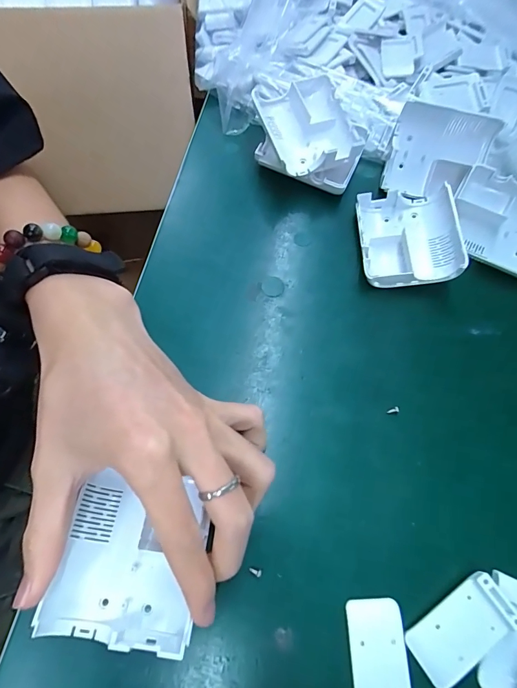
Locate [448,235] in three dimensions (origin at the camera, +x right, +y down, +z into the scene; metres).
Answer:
(0.142, -0.081, 0.288)

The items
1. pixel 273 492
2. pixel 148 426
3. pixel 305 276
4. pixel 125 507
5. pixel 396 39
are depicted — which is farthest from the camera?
pixel 396 39

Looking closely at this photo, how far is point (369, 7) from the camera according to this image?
1.306 feet

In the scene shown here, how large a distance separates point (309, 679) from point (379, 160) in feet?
1.238

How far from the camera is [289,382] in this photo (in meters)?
0.254

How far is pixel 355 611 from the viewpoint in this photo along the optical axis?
201 millimetres

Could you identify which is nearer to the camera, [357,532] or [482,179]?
[357,532]

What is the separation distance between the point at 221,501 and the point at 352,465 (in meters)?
0.099

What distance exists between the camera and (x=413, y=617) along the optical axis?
0.658 ft

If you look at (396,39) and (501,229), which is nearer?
(501,229)

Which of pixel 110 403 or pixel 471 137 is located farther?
pixel 471 137

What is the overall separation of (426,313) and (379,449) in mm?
110

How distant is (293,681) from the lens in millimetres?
191

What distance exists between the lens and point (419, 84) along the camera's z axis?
1.155 feet

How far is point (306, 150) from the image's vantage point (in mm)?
313

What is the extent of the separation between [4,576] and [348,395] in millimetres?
272

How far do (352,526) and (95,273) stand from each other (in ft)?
0.681

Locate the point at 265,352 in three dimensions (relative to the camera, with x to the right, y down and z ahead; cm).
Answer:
(0.5, 0.5, 26.2)

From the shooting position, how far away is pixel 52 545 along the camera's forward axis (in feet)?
0.563

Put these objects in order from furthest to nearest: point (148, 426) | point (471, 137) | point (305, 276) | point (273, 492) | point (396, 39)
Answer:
point (396, 39), point (471, 137), point (305, 276), point (273, 492), point (148, 426)

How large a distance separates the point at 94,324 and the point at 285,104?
0.257 metres

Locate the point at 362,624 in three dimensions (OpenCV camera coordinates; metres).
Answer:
(0.053, 0.145, 0.198)

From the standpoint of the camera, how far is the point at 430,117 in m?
0.311
